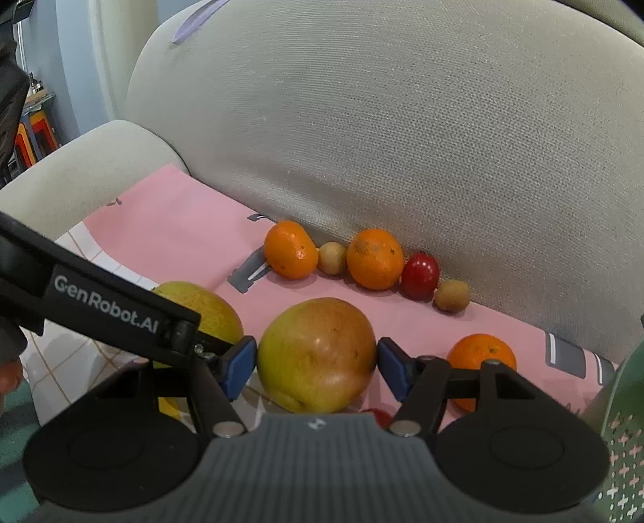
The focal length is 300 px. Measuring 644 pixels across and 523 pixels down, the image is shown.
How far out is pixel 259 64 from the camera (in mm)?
241

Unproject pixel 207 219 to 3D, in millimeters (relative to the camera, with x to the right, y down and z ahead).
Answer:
(-117, -57, 285)

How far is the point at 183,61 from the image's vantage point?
28.8cm

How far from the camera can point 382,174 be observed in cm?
22.4

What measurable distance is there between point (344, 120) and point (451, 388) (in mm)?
214

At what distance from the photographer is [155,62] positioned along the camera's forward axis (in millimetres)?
316

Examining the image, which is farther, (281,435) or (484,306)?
(484,306)

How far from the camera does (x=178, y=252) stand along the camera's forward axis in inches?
9.79

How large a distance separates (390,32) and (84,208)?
36.0cm

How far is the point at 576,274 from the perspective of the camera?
0.554ft

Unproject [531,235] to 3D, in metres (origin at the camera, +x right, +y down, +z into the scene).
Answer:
(0.151, -0.030, 0.181)

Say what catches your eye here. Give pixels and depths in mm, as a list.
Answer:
- reddish-yellow pear (316, 355): 123 mm

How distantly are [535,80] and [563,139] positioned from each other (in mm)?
47

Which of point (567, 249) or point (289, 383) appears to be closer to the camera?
point (289, 383)

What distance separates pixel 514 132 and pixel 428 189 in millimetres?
82

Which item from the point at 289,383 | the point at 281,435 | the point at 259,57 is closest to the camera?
the point at 281,435

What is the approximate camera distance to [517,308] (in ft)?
0.67

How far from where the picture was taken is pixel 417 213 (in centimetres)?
22.2
